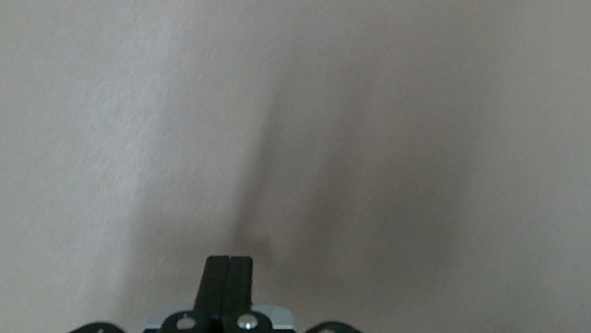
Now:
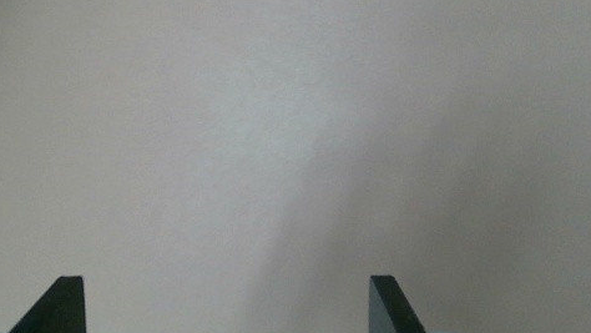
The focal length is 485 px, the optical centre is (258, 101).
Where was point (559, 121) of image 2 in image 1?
[549, 326]
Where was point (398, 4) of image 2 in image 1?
[256, 156]
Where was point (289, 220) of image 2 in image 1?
out of view
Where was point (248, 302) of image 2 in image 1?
out of view
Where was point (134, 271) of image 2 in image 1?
out of view
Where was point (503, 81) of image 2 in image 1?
[451, 271]
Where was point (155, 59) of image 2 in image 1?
out of view
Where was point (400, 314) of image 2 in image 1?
on the gripper
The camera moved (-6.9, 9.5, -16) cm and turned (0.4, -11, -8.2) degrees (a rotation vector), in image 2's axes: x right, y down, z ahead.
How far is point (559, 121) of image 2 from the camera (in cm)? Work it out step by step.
Same point in image 1: (549, 326)
Lens distortion: small
With the camera's turn undone = (549, 326) rotated by (-0.4, 11, 8.2) degrees = (652, 416)
Shift in y = 416 - 121 = 295 px
Pixels from centre = 416 - 101 = 315 px
Depth = (focal length × move down - pixels from centre × move ahead) / shift = (485 × 9.5 - 315 × (-16)) / 295 = (4607.5 - (-5040)) / 295 = 9647.5 / 295 = 32.7 cm
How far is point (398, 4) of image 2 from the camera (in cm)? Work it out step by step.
Same point in image 1: (256, 156)
Lens distortion: small
With the camera's turn undone = (256, 156) rotated by (-0.4, 11, 8.2) degrees = (342, 166)
Shift in y = 166 - 4 = 162 px
Pixels from centre = 166 - 101 = 65 px
Depth = (focal length × move down - pixels from centre × move ahead) / shift = (485 × 9.5 - 65 × (-16)) / 162 = (4607.5 - (-1040)) / 162 = 5647.5 / 162 = 34.9 cm
